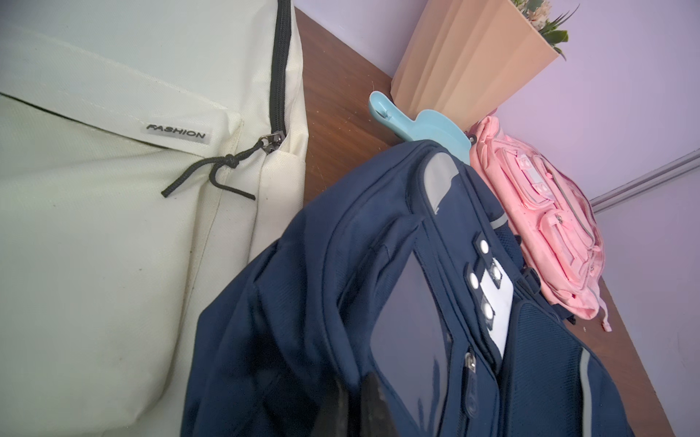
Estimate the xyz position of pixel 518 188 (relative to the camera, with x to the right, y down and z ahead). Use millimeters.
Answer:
(274, -55, 396)

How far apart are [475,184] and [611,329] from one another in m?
0.521

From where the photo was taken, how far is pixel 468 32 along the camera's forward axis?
1.004 ft

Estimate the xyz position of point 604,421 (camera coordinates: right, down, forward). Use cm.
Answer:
(24.8, 17.8, 23.6)

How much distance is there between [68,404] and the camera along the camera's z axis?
0.110 metres

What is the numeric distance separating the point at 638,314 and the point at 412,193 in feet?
2.345

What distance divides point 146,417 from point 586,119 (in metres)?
0.814

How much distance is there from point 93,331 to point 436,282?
20.4cm

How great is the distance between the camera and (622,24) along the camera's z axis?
411 millimetres

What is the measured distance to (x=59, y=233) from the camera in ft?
0.419

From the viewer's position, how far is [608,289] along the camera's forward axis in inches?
23.60

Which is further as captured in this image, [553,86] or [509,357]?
[553,86]

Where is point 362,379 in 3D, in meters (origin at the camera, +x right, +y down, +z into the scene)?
(0.004, 0.046, 0.077)

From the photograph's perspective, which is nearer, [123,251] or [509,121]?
[123,251]

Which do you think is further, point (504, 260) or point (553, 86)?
point (553, 86)

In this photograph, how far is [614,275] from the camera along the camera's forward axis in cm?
59.9

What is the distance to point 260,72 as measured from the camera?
0.754ft

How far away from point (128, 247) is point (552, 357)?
357mm

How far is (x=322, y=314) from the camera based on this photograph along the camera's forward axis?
88 mm

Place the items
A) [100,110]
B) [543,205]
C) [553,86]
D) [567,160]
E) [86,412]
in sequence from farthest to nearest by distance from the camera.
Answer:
[567,160] > [553,86] > [543,205] > [100,110] > [86,412]

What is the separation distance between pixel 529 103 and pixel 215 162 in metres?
0.632

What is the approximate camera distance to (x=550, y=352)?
0.240 metres

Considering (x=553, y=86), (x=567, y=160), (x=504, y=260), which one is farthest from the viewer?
(x=567, y=160)
